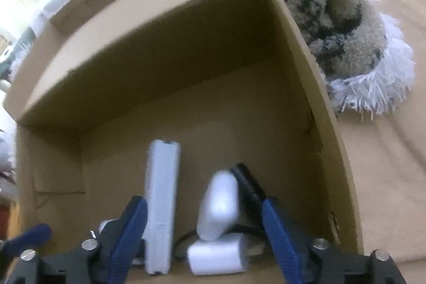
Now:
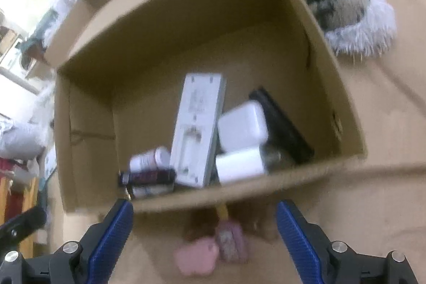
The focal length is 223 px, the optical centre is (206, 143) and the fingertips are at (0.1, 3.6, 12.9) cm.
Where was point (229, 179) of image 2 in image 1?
[202, 272]
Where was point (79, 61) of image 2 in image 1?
[40, 110]
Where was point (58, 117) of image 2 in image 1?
[19, 178]
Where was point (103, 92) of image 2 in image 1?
[71, 140]
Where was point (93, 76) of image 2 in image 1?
[59, 124]
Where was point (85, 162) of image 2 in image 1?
[52, 225]
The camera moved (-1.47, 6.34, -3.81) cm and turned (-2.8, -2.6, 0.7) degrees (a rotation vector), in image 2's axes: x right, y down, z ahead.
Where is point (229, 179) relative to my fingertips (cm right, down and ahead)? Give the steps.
In image 1: (202, 272)
Lens distortion: too large to triangulate
Estimated depth ≈ 19.9 cm
Right of the camera = (x − centre x) × depth / focal length = (229 − 206) × 19.9 / 223 = 2.1 cm
Down from the camera = (y − centre y) × depth / focal length = (179 − 143) × 19.9 / 223 = 3.2 cm
From the fingertips = (right, down, depth) − fingertips = (2.1, 3.2, 19.9) − (0.1, 3.6, 12.9) = (2.0, -0.4, 7.0) cm
Is that point where the fingertips would close? no
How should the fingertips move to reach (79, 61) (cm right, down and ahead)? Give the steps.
In image 1: (40, 110)
Lens distortion: too large to triangulate
Estimated depth ≈ 23.2 cm
Right of the camera ≈ -15.9 cm
Down from the camera ≈ -10.3 cm
From the fingertips = (right, down, depth) − fingertips = (-15.9, -10.3, 23.2) − (0.1, 3.6, 12.9) = (-16.0, -13.9, 10.3) cm
Is that point where the fingertips would close? no
